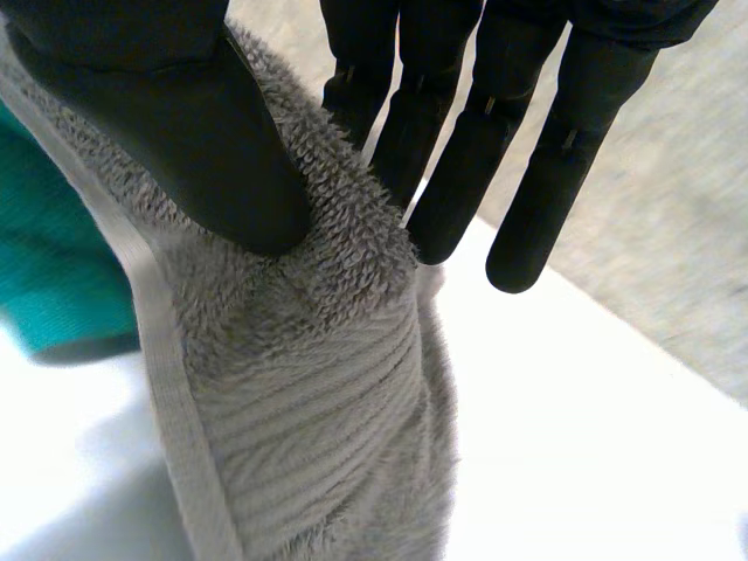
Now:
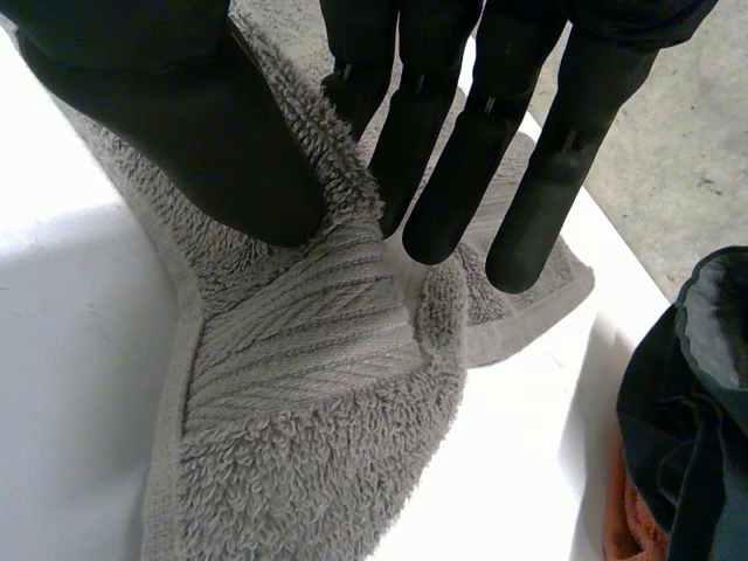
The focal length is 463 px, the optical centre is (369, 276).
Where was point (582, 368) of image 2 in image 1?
out of view
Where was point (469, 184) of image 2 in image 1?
moved
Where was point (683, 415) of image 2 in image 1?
out of view
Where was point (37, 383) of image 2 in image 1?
out of view
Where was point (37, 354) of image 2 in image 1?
out of view
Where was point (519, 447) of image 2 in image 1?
out of view
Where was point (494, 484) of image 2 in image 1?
out of view
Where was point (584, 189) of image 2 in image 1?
[619, 320]
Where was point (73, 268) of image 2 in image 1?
out of view
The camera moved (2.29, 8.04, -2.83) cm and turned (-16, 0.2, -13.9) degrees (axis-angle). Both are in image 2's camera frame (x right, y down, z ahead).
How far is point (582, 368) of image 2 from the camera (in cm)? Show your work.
Same point in image 1: out of view, so can't triangulate
Estimated depth ≈ 28.9 cm
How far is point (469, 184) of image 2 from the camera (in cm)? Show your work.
Same point in image 1: it moved, so can't triangulate
Estimated depth ≈ 12.8 cm
